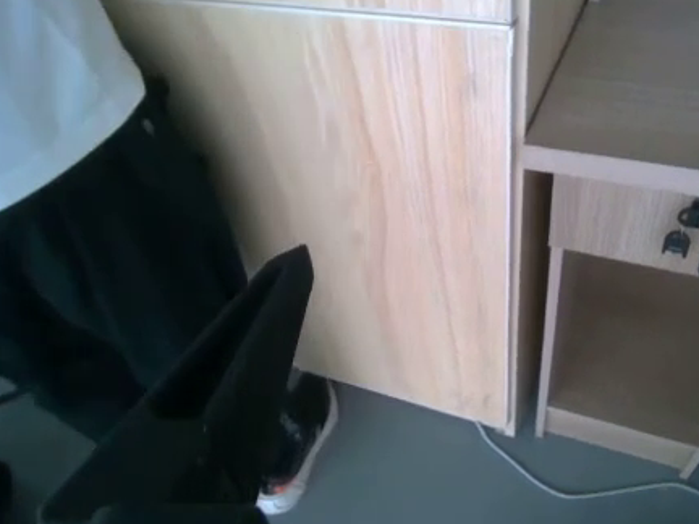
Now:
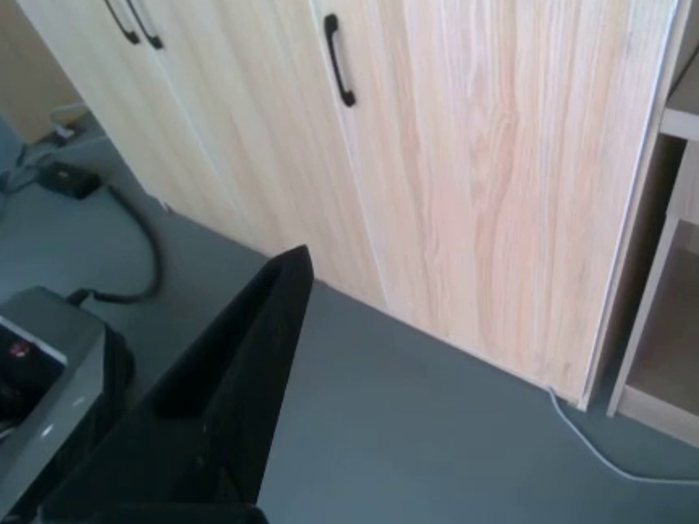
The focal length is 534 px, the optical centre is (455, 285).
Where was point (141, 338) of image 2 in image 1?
[18, 441]
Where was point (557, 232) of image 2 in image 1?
[445, 273]
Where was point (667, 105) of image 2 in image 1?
[526, 141]
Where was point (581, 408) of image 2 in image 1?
[509, 434]
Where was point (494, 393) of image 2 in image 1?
[419, 434]
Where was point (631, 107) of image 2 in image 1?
[491, 147]
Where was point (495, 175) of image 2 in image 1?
[371, 225]
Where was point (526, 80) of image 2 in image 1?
[380, 128]
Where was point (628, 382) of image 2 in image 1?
[549, 404]
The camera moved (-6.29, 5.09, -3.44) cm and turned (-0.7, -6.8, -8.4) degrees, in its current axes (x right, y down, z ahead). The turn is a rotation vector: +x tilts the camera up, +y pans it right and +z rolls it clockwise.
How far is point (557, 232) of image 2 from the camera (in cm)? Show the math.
Same point in image 1: (445, 273)
Lens distortion: small
With the camera's turn undone = (445, 273) rotated by (0.7, 6.8, 8.4) degrees = (511, 270)
Disparity in x = 511 - 557 = -46 px
Pixels from centre = 511 - 455 = 56 px
Depth = (focal length * move right - pixels from centre * move ahead) / disparity = (534 * (-6.29) - 56 * (-3.44)) / (-46) = (-3358.86 - (-192.64)) / (-46) = -3166.22 / (-46) = 68.8 cm
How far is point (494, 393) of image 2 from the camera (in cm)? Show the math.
Same point in image 1: (419, 434)
Lens distortion: small
With the camera's turn undone = (419, 434) rotated by (0.7, 6.8, 8.4) degrees = (461, 424)
Disparity in x = 461 - 494 = -33 px
Pixels from centre = 461 - 455 = 6 px
Depth = (focal length * move right - pixels from centre * move ahead) / disparity = (534 * (-6.29) - 6 * (-3.44)) / (-33) = (-3358.86 - (-20.64)) / (-33) = -3338.22 / (-33) = 101.2 cm
